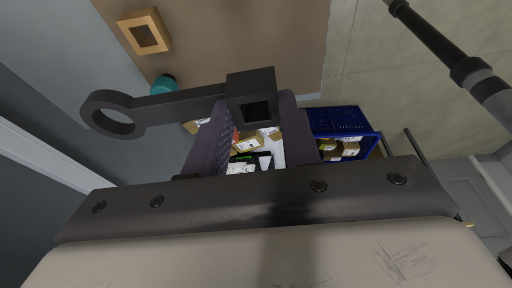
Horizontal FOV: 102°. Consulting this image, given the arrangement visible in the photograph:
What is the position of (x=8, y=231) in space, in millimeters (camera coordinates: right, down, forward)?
(-478, 169, 401)

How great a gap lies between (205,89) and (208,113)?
1.9 cm

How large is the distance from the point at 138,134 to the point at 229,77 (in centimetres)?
9.8

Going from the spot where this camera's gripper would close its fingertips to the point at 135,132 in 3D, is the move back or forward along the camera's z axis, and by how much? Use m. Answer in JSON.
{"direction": "forward", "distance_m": 0.027}

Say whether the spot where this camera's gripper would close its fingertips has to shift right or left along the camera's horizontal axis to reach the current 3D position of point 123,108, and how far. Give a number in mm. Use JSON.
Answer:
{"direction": "left", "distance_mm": 98}

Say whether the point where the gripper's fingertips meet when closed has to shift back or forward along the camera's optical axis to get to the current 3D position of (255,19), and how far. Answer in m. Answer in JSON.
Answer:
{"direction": "forward", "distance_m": 0.150}

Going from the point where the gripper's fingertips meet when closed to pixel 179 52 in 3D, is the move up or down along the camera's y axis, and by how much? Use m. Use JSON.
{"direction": "up", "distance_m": 0.122}

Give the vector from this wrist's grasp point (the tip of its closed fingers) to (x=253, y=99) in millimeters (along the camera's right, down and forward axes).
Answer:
(-1, -2, -16)

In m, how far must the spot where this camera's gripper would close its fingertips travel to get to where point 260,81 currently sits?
0.020

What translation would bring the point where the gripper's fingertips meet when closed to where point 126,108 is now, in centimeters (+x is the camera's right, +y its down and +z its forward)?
(-9.6, 0.0, 0.5)

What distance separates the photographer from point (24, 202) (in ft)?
1.411

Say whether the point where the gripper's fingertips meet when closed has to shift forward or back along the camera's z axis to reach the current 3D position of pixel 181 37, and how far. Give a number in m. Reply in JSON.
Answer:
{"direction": "forward", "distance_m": 0.168}

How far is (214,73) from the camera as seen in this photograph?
37.1 cm

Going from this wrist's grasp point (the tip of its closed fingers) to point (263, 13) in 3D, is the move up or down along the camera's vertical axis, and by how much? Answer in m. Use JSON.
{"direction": "up", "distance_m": 0.158}

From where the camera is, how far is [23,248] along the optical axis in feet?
1.379

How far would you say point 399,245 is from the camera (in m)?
0.043

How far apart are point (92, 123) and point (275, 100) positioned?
148mm

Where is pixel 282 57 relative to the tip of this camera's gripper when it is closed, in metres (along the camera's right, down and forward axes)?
(0.045, -0.118, 0.198)

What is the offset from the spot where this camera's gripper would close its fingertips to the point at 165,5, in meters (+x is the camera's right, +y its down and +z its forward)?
(-0.123, -0.162, 0.133)

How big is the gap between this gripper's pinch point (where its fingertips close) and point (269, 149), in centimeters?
128.4
